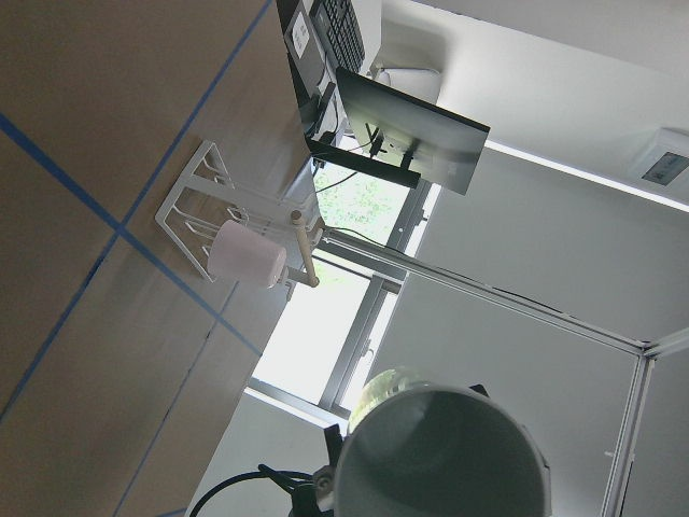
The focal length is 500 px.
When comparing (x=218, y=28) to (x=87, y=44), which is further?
(x=218, y=28)

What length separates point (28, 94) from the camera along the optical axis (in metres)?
0.406

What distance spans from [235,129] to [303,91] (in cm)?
35.3

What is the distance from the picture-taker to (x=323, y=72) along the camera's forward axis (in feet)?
3.644

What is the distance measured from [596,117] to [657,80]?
340 millimetres

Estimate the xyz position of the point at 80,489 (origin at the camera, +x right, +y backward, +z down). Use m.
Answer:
(-0.374, -0.703, 0.322)

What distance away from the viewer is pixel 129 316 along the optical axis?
0.664m

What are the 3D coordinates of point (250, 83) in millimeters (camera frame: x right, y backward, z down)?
(-141, -743, -264)

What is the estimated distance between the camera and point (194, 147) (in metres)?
0.662

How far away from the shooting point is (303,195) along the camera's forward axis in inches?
45.62

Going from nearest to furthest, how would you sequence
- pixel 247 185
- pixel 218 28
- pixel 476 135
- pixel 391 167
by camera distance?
1. pixel 218 28
2. pixel 247 185
3. pixel 476 135
4. pixel 391 167

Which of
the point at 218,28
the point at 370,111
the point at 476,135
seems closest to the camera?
the point at 218,28

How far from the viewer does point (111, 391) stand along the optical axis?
689 millimetres

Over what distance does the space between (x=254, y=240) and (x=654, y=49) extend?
2105 millimetres

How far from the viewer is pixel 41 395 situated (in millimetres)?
555

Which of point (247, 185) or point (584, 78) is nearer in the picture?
point (247, 185)

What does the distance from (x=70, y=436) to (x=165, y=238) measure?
0.279 metres

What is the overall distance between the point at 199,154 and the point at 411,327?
2068mm

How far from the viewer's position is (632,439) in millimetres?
1185

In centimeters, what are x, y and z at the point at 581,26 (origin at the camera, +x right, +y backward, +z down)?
(98.2, -206.9, -97.4)

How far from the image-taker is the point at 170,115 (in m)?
0.592

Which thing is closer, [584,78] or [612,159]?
[584,78]

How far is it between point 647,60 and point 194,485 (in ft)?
7.278
